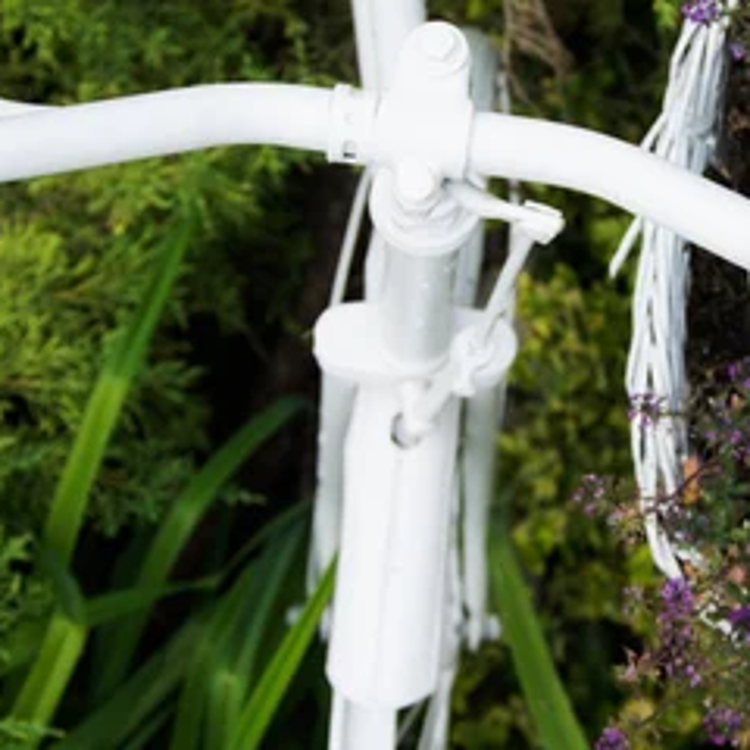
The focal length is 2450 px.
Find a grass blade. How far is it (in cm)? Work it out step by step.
Pixel: (110, 401)
Edges: (48, 551), (185, 217)
Size in pixels = √((185 − 48)² + (551 − 217)²) = 361 px
True size ≈ 16.1 cm
Distance = focal length × true size ÷ size in pixels = 2450 × 16.1 ÷ 361 = 109.3 cm
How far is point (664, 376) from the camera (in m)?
0.91
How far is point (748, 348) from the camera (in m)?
0.95
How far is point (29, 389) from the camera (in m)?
1.14
